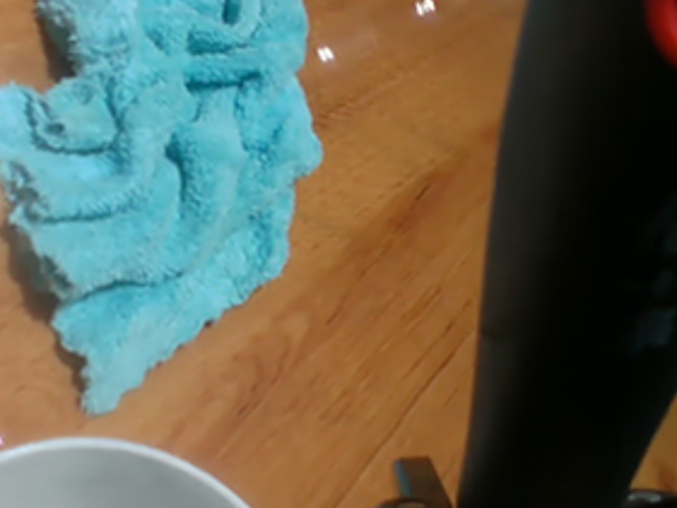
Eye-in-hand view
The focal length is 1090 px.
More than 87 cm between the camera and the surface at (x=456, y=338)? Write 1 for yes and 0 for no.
0

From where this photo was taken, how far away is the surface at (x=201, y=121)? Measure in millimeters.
I'd say 447 mm.

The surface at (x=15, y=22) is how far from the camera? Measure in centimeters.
Roughly 42.7 cm.

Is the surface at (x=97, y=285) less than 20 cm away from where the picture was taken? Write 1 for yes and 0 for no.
0

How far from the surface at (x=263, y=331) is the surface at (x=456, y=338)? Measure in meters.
Best guess: 0.139 m.

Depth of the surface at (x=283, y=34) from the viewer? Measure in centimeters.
Close to 49.3 cm.

